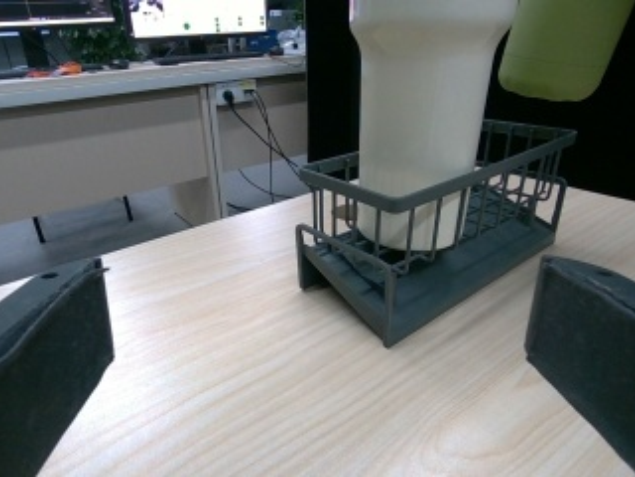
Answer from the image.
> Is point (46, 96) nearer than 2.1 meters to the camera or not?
yes
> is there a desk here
yes
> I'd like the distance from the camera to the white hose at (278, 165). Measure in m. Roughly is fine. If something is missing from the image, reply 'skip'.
skip
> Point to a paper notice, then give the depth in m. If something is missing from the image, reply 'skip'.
skip
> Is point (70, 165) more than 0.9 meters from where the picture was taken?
yes
